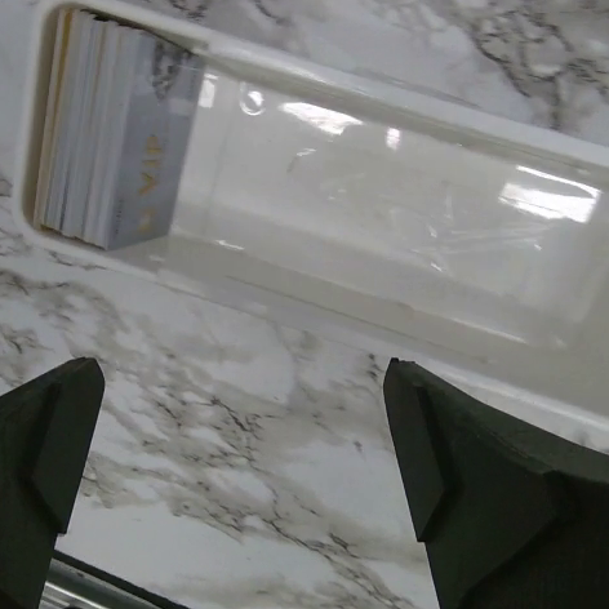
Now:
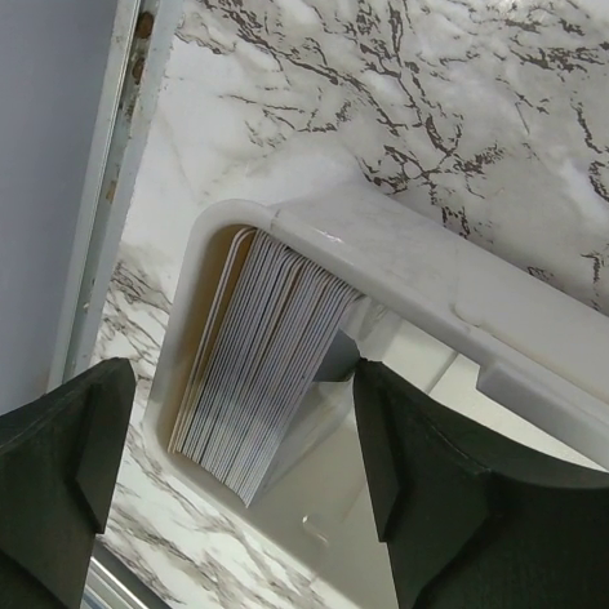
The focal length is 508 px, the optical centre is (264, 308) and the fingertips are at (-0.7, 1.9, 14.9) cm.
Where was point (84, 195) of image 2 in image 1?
out of view
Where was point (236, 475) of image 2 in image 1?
[91, 219]
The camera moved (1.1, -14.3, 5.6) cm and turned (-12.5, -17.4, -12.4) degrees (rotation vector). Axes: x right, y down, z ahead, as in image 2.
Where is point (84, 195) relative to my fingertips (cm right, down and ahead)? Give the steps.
Same point in image 1: out of view, so can't triangulate
Depth by eye ~ 24.8 cm
Right of the camera = (x - centre x) * depth / focal length = (84 - 264) * 24.8 / 508 = -8.8 cm
Down from the camera = (y - centre y) * depth / focal length = (195 - 308) * 24.8 / 508 = -5.5 cm
Offset = (right, down, depth) - fingertips = (-8.8, -5.5, 24.8) - (-0.7, 1.9, 14.9) = (-8.1, -7.4, 9.9) cm
Between the fingers? no
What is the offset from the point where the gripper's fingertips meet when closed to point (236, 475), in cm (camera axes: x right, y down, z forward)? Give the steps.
Same point in image 1: (91, 219)
Lens distortion: small
Without the rotation = (91, 219) rotated by (12.5, 17.4, 12.4) degrees = (280, 86)
Disparity in y = 86 - 475 = -389 px
Pixels from centre = 86 - 308 = -222 px
Depth = (focal length * move down - pixels from centre * move ahead) / disparity = (508 * (-14.3) - (-222) * 5.6) / (-389) = (-7264.4 - (-1243.2)) / (-389) = -6021.2 / (-389) = 15.5 cm
Right of the camera = (x - centre x) * depth / focal length = (236 - 264) * 15.5 / 508 = -0.9 cm
Down from the camera = (y - centre y) * depth / focal length = (475 - 308) * 15.5 / 508 = 5.1 cm
Offset = (right, down, depth) - fingertips = (-0.9, 5.1, 15.5) - (-0.7, 1.9, 14.9) = (-0.2, 3.2, 0.6) cm
Between the fingers? no
